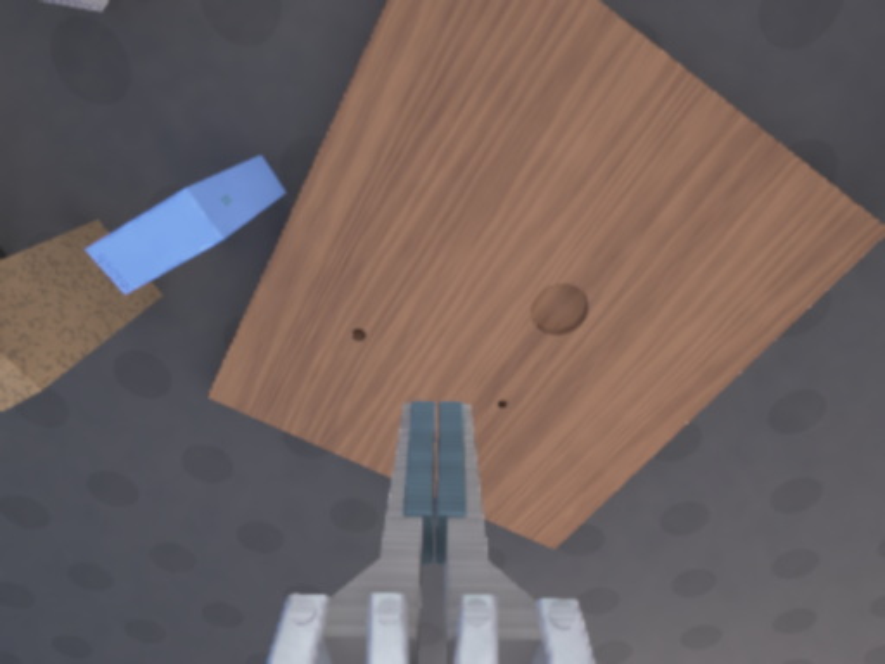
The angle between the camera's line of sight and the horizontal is 62°.
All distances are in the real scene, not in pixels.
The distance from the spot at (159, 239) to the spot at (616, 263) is 0.147 metres.
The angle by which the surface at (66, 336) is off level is 90°.
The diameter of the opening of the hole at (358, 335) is 0.006 metres.
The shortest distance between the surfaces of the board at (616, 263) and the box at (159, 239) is 0.005 metres.
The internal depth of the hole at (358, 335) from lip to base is 0.006 metres.
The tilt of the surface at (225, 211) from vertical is 0°.
